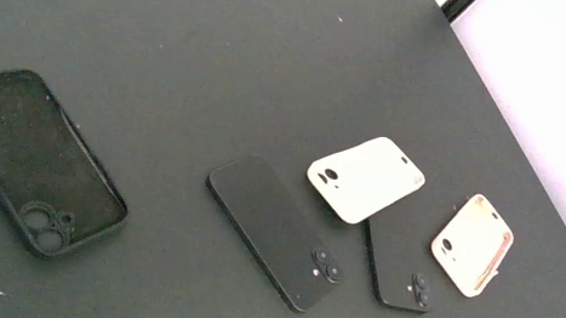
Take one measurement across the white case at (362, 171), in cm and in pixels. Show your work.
Actual span ≈ 7.8 cm
Endpoints: (350, 148), (383, 208)
Span in pixels = sqrt((383 - 350)^2 + (208 - 148)^2) = 68 px
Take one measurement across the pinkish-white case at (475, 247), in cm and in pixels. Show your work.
Actual span ≈ 7.9 cm
Endpoints: (450, 222), (497, 269)
Span in pixels = sqrt((497 - 450)^2 + (269 - 222)^2) = 66 px
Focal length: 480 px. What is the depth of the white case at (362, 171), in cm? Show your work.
Distance = focal length * actual span / span in pixels = 480 * 7.8 / 68 = 55.1 cm
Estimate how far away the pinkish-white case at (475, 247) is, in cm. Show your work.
Distance = focal length * actual span / span in pixels = 480 * 7.9 / 66 = 57.5 cm
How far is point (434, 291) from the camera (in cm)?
49.6
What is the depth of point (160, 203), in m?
0.383
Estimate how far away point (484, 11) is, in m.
0.905
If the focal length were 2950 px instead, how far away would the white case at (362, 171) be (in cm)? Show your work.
Distance = focal length * actual span / span in pixels = 2950 * 7.8 / 68 = 338.4 cm
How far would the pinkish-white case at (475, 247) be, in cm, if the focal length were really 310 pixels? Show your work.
Distance = focal length * actual span / span in pixels = 310 * 7.9 / 66 = 37.1 cm
